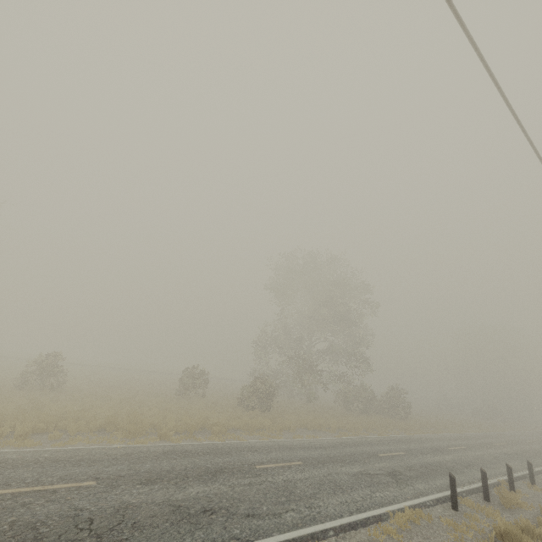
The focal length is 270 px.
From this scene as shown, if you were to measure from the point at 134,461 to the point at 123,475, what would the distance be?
128cm

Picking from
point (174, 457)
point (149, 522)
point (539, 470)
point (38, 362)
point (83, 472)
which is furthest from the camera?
point (38, 362)

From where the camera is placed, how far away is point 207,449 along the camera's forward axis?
11414 millimetres

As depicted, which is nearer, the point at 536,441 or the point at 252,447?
the point at 252,447

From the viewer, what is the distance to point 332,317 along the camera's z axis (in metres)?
28.1

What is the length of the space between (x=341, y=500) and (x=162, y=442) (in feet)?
26.8

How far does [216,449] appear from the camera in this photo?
1156 cm

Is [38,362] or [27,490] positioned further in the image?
[38,362]

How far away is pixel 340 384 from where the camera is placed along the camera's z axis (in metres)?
29.1

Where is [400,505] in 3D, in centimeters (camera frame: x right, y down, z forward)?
(416, 750, 868)

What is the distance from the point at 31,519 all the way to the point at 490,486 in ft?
53.7

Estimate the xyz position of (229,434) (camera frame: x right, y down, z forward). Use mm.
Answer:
(-2295, 8971, 14836)

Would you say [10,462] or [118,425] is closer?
[10,462]

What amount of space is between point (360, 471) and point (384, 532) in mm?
4091

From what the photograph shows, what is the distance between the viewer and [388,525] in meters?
7.29

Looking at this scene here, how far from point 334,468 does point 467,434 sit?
72.1 feet

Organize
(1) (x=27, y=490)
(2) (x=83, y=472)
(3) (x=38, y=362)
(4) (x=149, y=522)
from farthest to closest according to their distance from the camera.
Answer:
(3) (x=38, y=362) → (2) (x=83, y=472) → (1) (x=27, y=490) → (4) (x=149, y=522)

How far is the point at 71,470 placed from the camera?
7.86 meters

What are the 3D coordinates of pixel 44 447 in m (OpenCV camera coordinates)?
(-8.35, 6.51, 9.98)

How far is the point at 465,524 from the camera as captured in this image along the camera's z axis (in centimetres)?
817
